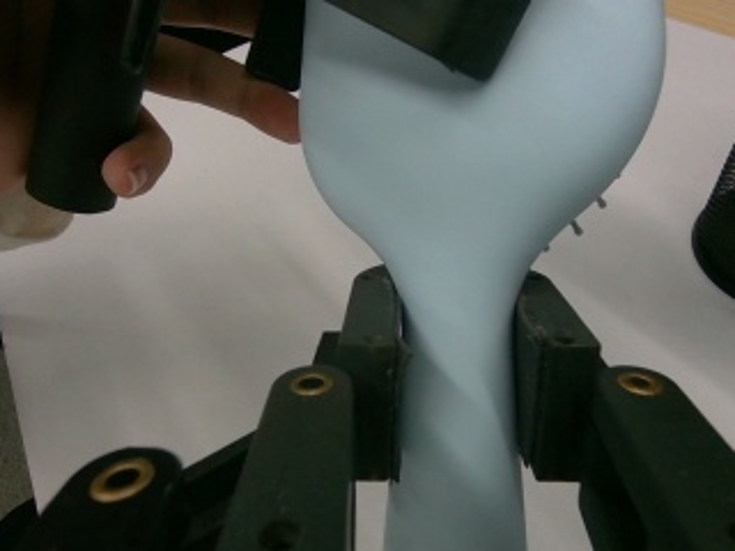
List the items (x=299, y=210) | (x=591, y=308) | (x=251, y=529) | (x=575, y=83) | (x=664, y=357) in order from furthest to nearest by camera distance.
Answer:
(x=299, y=210) > (x=591, y=308) > (x=664, y=357) > (x=575, y=83) > (x=251, y=529)

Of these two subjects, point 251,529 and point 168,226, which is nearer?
point 251,529

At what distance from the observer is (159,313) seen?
0.28 metres

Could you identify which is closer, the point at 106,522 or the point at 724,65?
the point at 106,522

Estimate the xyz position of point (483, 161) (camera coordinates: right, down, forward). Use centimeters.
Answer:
(1.8, -1.7, 7.4)

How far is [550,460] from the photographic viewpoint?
0.07 meters

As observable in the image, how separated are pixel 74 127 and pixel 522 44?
5.63 inches

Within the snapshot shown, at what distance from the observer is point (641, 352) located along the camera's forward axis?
0.20 meters

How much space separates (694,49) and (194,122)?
1.225 feet

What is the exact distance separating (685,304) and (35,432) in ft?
1.00

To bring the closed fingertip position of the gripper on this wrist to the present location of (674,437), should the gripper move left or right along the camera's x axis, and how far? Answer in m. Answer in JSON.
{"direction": "right", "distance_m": 0.018}

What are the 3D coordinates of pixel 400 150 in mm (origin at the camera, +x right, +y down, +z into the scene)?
(5, -19, 77)

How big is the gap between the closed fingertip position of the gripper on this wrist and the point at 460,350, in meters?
0.03

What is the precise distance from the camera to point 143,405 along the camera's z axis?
9.48 inches

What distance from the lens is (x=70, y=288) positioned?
0.30 meters

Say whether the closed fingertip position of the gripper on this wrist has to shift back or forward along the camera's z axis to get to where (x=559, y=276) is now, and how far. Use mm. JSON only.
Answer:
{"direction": "forward", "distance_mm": 127}

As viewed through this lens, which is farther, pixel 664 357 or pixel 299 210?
pixel 299 210

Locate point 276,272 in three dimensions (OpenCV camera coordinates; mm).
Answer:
(-49, -2, 278)

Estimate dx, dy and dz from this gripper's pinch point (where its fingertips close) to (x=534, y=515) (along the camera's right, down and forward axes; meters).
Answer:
(0.043, 0.081, 0.065)

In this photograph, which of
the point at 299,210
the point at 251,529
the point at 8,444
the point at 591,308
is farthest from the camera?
the point at 8,444

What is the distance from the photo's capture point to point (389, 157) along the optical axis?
0.258 ft

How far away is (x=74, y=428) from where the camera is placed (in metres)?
0.24

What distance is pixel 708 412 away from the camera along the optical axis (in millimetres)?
184

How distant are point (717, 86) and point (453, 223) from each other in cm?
33.1

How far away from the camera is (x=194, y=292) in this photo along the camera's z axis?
281mm

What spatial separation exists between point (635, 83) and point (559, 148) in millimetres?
14

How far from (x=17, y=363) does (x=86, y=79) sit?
18.9 centimetres
